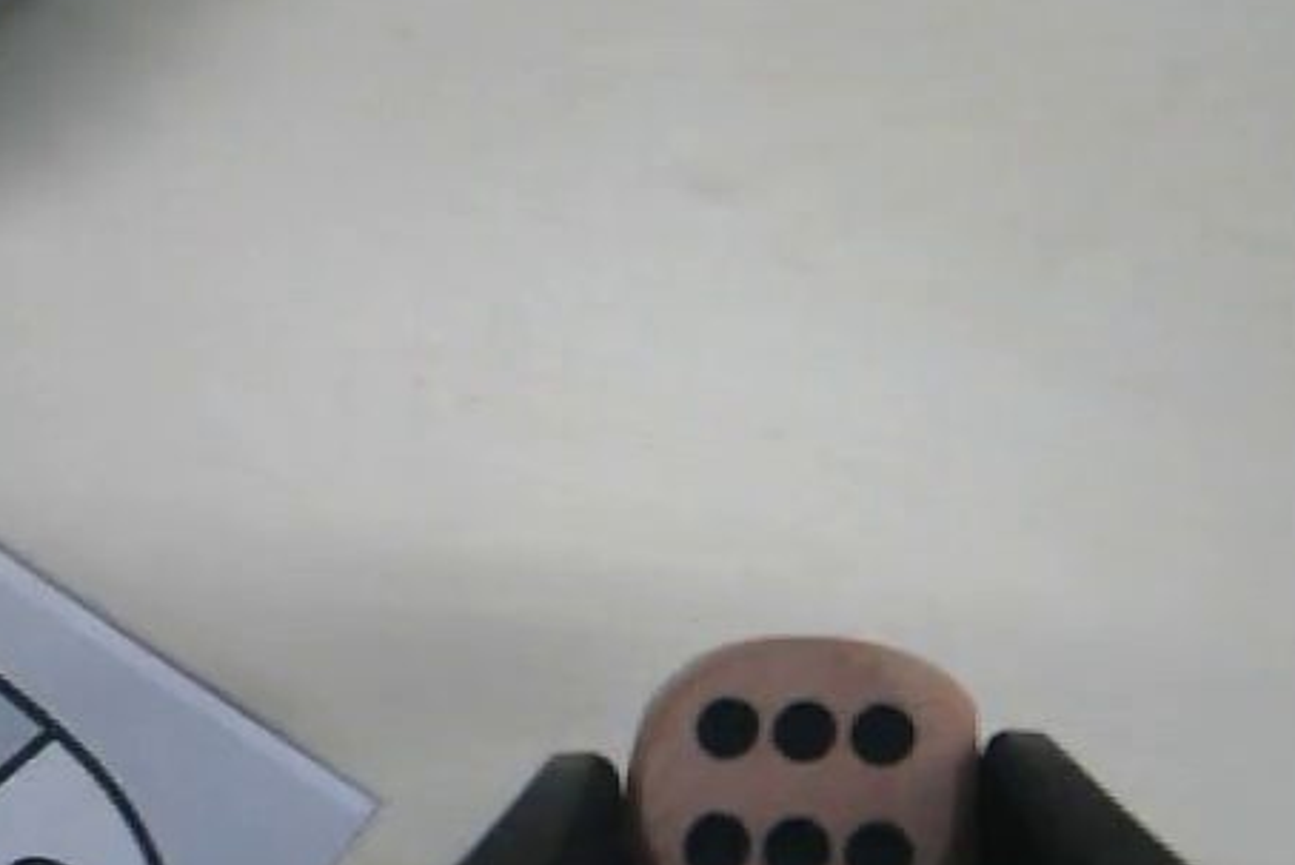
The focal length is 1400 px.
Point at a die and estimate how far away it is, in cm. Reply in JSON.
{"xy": [805, 769], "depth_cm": 10.9}
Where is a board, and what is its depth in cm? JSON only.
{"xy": [75, 846], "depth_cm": 24.3}
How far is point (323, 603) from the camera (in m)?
0.250
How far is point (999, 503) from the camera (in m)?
0.275
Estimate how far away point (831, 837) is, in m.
0.106
